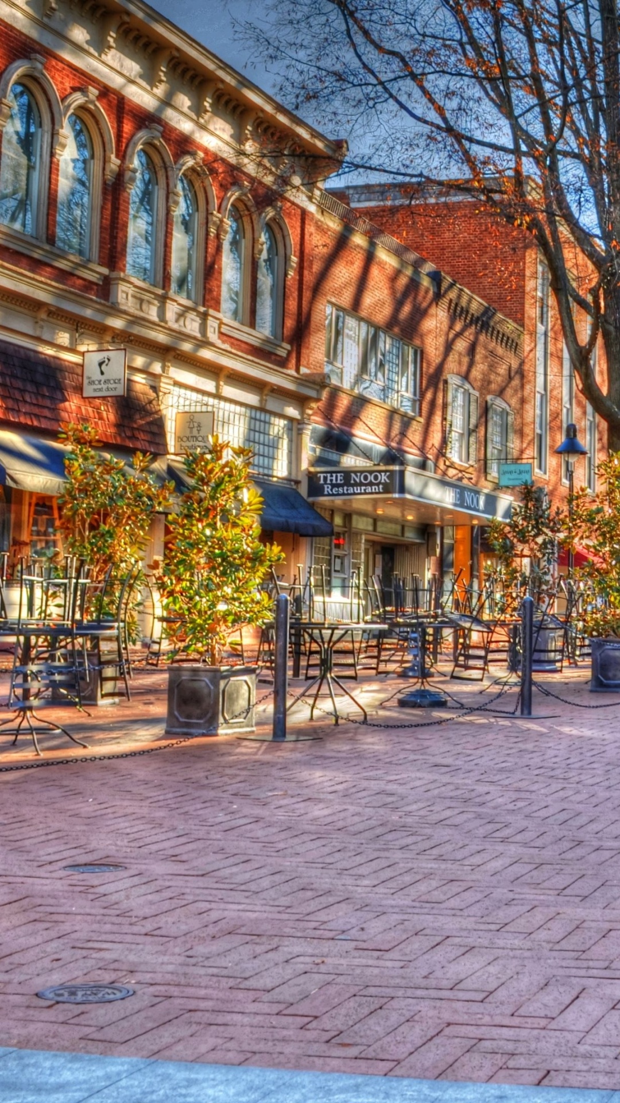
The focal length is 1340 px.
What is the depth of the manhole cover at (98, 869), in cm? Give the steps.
Edge pixels: (63, 868), (126, 868)
Physical span ≈ 27.3 cm
Apparent span = 126 - 63 = 63 px
Depth = focal length × physical span / apparent span = 1340 × 27.3 / 63 = 580.7 cm
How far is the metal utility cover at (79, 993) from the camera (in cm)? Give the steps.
Edge pixels: (37, 995), (134, 992)
Physical span ≈ 29.8 cm
Apparent span = √((134 - 37)² + (995 - 992)²) = 97 px
Depth = focal length × physical span / apparent span = 1340 × 29.8 / 97 = 411.7 cm
